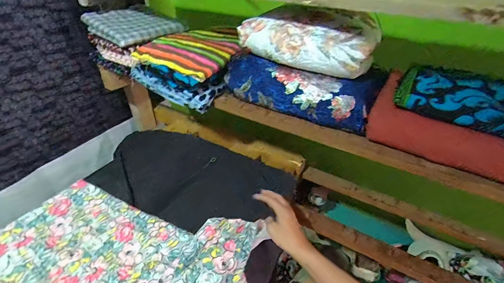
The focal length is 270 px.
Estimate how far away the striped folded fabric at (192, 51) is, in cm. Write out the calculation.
Edges: (132, 56), (238, 36)
Real size ~ 25.3 cm
Size in pixels = sqrt((238 - 132)**2 + (56 - 36)**2) = 108 px
Distance from the camera = focal length * real size / size in pixels = 270 * 25.3 / 108 = 63.2 cm
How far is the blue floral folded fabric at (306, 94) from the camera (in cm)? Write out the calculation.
Edges: (228, 66), (374, 103)
Real size ~ 29.9 cm
Size in pixels = sqrt((374 - 228)**2 + (103 - 66)**2) = 151 px
Distance from the camera = focal length * real size / size in pixels = 270 * 29.9 / 151 = 53.5 cm
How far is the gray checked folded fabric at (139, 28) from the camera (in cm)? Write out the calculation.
Edges: (88, 31), (180, 22)
Real size ~ 23.5 cm
Size in pixels = sqrt((180 - 88)**2 + (31 - 22)**2) = 92 px
Distance from the camera = focal length * real size / size in pixels = 270 * 23.5 / 92 = 69.0 cm
